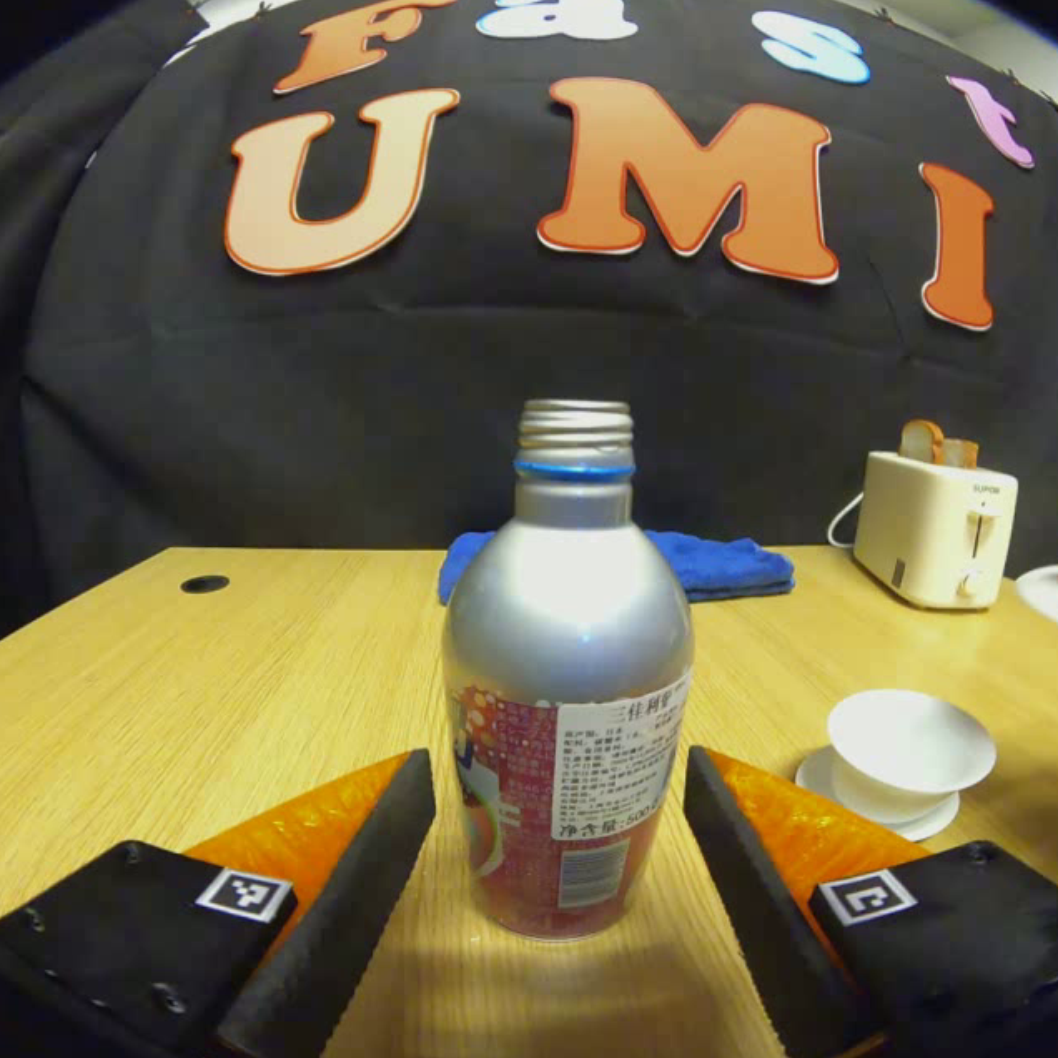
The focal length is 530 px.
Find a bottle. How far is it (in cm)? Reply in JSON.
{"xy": [569, 609], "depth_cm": 11.1}
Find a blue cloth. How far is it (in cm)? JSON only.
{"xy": [724, 568], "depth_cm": 51.1}
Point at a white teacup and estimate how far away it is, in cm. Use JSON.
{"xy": [887, 792], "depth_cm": 15.3}
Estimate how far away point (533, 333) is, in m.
0.55
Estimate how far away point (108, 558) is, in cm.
57.2
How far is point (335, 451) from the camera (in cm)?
57.8
